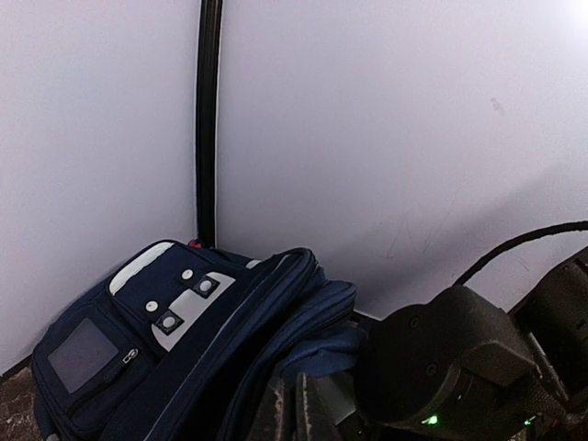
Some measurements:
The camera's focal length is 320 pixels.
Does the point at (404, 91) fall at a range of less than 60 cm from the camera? yes
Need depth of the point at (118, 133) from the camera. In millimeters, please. 445 mm
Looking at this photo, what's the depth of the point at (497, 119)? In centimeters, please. 35.9 cm
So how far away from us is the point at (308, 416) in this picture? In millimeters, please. 67 mm
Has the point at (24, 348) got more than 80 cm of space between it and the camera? no
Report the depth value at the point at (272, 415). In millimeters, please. 68 mm
